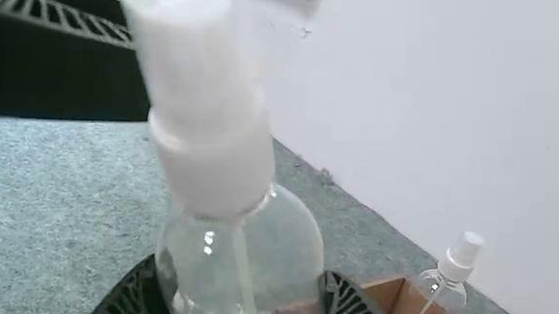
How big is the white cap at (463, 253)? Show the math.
True span ≈ 4.1 cm
Endpoints: (447, 278), (476, 234)
Span in pixels = √((476 − 447)² + (278 − 234)²) = 53 px
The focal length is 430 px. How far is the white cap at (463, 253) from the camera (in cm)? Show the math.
Distance = focal length × true span / span in pixels = 430 × 4.1 / 53 = 33.3 cm
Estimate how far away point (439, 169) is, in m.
0.542
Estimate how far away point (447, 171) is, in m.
0.534
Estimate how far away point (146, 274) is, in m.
0.117
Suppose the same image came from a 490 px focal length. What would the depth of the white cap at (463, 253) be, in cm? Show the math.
Distance = focal length × true span / span in pixels = 490 × 4.1 / 53 = 37.9 cm
